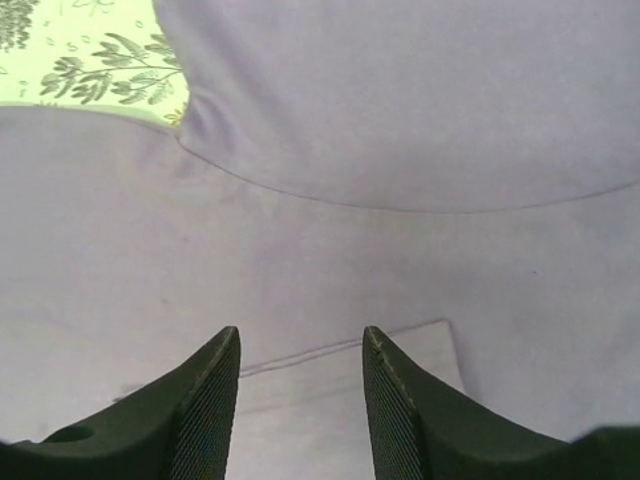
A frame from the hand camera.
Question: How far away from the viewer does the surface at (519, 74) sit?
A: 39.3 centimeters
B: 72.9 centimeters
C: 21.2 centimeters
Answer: C

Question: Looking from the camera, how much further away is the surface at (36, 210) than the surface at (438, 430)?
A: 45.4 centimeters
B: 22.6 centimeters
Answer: B

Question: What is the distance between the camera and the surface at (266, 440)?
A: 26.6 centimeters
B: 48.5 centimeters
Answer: A

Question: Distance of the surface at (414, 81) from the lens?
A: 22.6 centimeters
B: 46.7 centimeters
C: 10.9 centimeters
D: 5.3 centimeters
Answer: A

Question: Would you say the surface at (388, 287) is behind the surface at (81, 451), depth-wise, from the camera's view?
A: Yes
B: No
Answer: A

